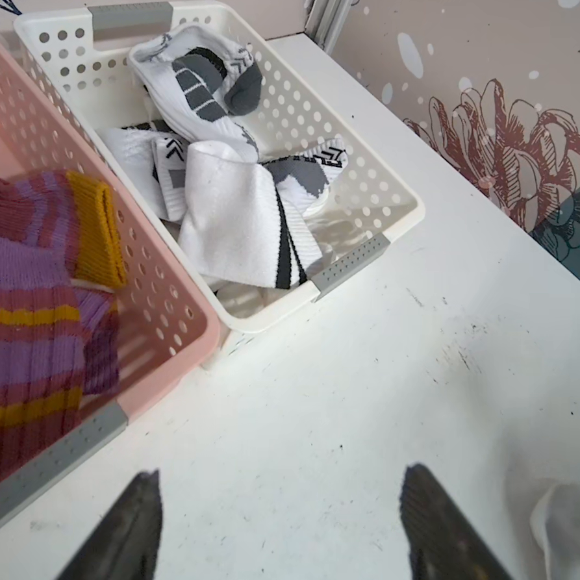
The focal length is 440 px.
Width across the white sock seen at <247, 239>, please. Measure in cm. around 8.5 cm
